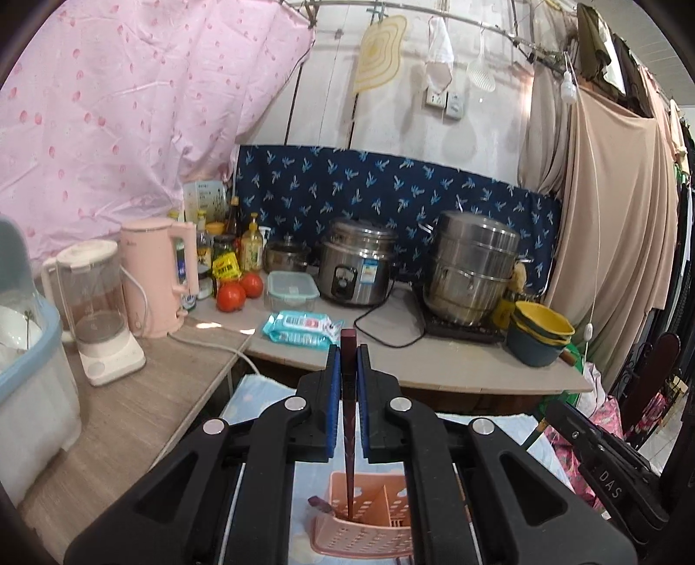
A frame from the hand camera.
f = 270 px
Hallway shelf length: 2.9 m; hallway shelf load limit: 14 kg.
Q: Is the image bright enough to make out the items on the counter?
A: Yes, the lighting is bright enough to see the counter items clearly.
Q: How far is the spot at pixel x=306, y=261 located from the white wall near x=487, y=144? Tell me briefly.
A: Close to 97.9 centimetres.
Q: If I'm looking through this camera, how far away is the spot at pixel x=536, y=371? Tell me briefly.
A: Roughly 64.5 centimetres.
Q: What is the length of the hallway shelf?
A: 2.9 m
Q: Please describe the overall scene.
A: This is a cluttered home kitchen corner with counters holding cooking appliances, bottles, tomatoes and a pack of wipes. A pink patterned curtain hangs on the left, and clothes and beige fabric hang on the right. A dark gripper in the foreground has a thin, dark stick between its fingers, above a pink plastic basket.
Q: camera to the spot at pixel x=174, y=387 longer than camera to the spot at pixel x=306, y=261?
A: no
Q: how far away is the spot at pixel x=486, y=209 from the camera in this shot
Tell me briefly.
A: Looks like 97.9 centimetres.
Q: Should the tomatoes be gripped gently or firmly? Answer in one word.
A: Gently
